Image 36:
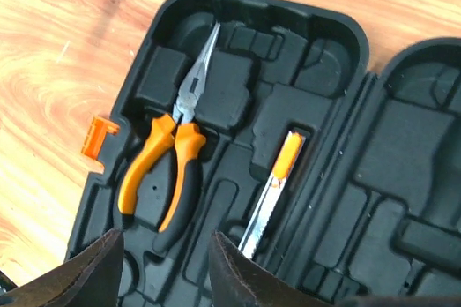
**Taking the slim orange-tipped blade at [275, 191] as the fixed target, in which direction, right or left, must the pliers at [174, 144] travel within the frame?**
Right

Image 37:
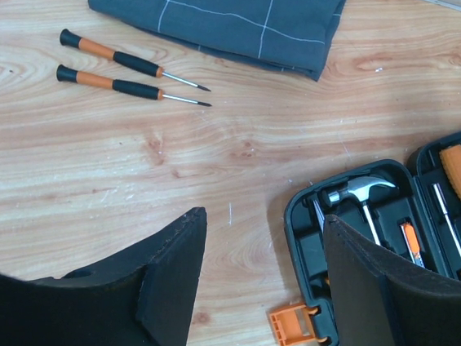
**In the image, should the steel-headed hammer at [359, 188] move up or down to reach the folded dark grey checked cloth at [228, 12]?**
Up

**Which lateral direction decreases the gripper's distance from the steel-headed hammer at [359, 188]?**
Right

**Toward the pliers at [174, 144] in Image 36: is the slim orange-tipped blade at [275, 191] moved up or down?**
Up

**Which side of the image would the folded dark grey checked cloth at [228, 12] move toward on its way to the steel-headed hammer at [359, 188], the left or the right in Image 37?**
Right

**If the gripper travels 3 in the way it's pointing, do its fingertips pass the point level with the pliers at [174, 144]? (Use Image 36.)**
No

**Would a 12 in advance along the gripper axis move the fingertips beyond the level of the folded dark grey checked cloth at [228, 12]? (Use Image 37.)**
Yes

